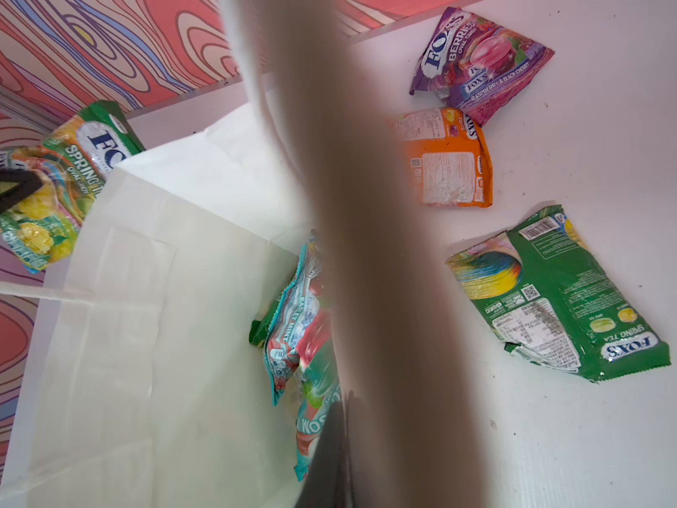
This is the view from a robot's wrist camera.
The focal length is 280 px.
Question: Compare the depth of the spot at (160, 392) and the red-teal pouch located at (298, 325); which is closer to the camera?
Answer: The spot at (160, 392).

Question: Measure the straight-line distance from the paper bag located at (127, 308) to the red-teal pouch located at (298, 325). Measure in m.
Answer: 0.111 meters.

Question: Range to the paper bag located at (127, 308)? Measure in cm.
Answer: 16.7 centimeters.

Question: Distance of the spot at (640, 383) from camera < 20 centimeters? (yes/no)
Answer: No.

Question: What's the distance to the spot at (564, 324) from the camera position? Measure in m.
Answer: 0.263 meters.

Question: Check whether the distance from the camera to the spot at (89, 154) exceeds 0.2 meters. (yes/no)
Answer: Yes.

